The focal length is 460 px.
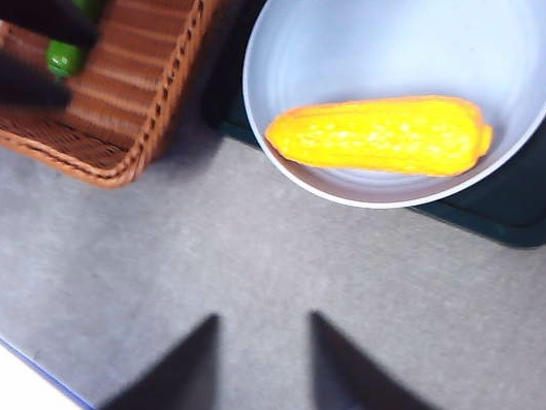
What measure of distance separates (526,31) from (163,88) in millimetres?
234

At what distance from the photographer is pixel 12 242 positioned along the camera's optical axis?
425mm

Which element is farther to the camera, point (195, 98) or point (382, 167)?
point (195, 98)

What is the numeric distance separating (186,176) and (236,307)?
0.113m

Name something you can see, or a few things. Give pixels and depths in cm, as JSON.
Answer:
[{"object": "basket", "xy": [146, 60], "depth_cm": 39.2}, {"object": "corn", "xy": [379, 134], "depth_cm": 28.2}]

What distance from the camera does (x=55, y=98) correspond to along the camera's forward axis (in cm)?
12.0

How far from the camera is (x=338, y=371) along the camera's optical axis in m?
0.087

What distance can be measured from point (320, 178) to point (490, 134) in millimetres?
106

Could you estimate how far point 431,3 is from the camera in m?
0.326

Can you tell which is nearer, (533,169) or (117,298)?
(533,169)

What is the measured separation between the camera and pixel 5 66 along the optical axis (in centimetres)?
10.4

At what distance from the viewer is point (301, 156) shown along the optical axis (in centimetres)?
30.9

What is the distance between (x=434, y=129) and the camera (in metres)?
0.267

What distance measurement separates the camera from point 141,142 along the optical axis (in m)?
0.318

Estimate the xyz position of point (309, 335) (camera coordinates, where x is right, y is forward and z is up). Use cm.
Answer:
(0.8, 10.3, -2.9)

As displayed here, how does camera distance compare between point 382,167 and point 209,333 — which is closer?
point 209,333

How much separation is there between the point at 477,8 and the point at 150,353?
0.336 meters

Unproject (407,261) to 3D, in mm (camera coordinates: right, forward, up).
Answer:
(87, 305, -37)
